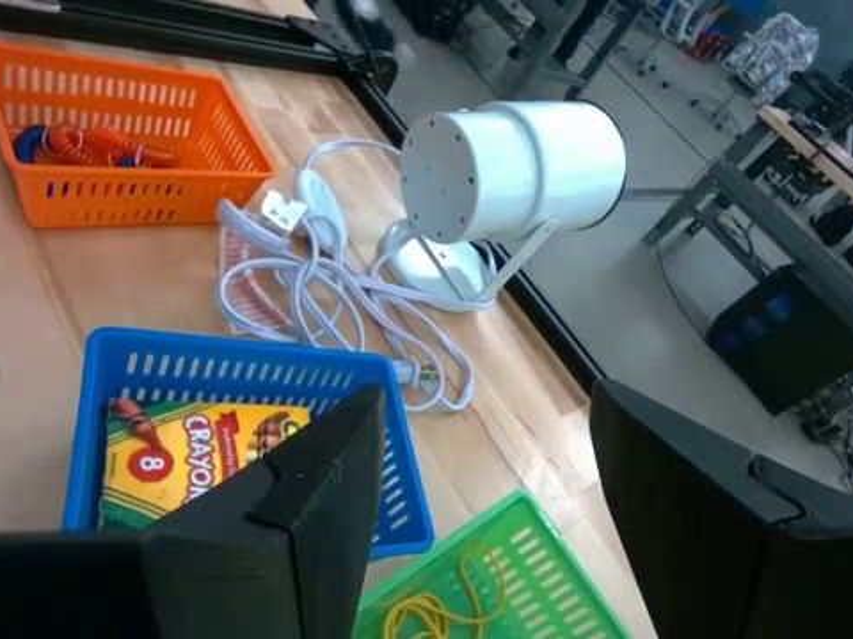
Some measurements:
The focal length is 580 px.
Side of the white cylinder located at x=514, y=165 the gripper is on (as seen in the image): left
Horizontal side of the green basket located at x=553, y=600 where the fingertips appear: left
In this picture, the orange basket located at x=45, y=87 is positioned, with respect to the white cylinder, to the left.
